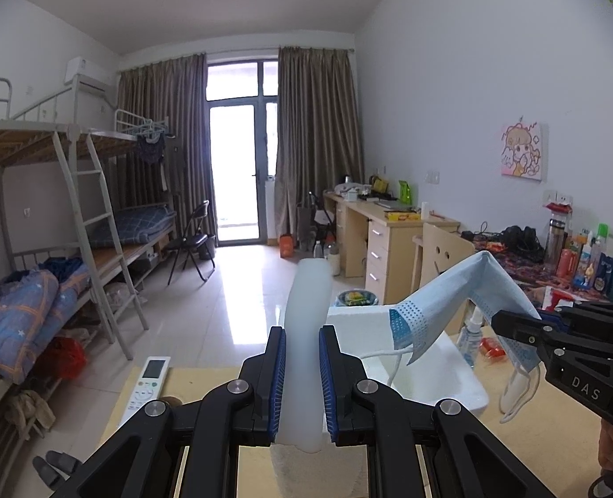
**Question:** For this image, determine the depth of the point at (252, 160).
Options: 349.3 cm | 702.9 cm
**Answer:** 349.3 cm

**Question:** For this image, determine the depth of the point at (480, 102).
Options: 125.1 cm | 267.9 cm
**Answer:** 125.1 cm

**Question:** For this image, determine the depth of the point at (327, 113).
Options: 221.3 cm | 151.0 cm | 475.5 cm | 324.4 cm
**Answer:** 324.4 cm

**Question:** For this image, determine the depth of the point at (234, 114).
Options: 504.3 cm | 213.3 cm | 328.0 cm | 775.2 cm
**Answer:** 328.0 cm

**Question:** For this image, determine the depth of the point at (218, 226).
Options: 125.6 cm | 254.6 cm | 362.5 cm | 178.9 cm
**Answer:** 362.5 cm

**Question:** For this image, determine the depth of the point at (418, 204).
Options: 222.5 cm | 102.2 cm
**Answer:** 222.5 cm

